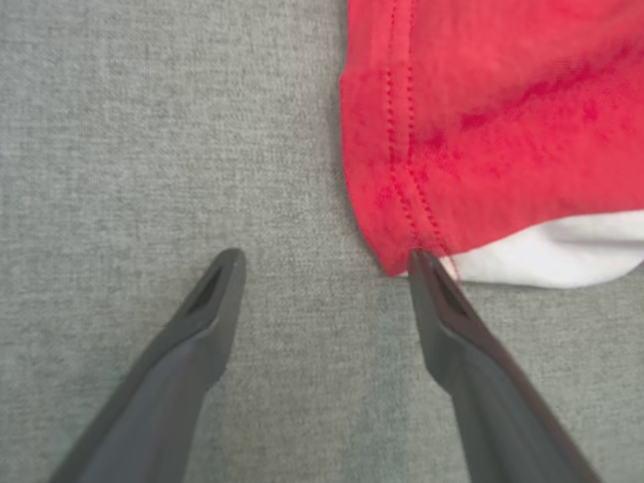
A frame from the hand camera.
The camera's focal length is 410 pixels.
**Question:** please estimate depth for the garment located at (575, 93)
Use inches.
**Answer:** The garment located at (575, 93) sits about 4 in away.

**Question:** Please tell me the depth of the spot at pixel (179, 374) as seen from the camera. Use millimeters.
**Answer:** It's about 72 mm away.

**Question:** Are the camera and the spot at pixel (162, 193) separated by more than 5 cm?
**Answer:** Yep

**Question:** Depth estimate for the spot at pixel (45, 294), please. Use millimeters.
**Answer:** The camera is 85 mm from the spot at pixel (45, 294).

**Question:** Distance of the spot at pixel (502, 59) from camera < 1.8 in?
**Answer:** Nope

